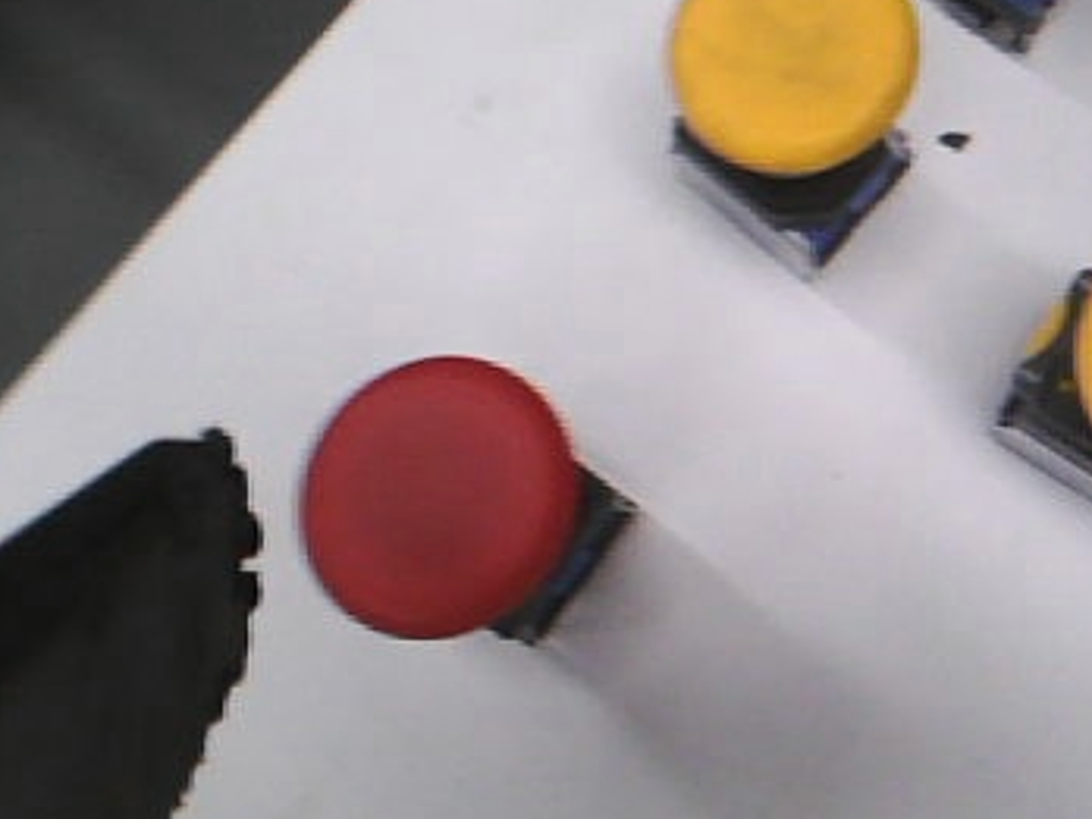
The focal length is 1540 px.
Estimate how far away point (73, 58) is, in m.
1.028
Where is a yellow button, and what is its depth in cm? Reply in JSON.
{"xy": [798, 32], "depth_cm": 25.8}
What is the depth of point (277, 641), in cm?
29.0
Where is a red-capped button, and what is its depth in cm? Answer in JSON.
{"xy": [444, 475], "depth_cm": 22.8}
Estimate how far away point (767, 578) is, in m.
0.291
